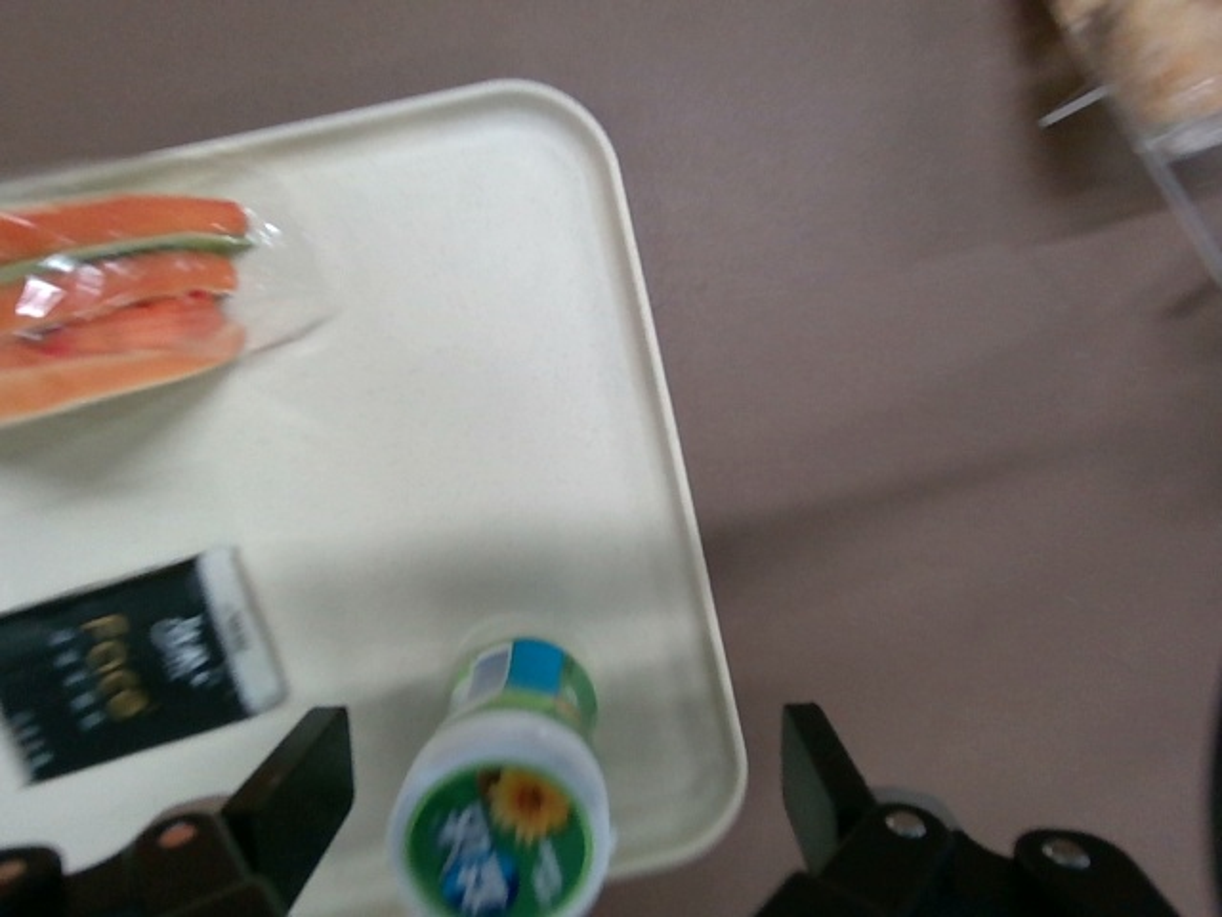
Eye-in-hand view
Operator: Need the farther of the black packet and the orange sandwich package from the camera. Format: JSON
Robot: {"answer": "black packet"}
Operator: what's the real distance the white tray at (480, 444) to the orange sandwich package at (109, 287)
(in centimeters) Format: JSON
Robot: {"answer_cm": 11.2}
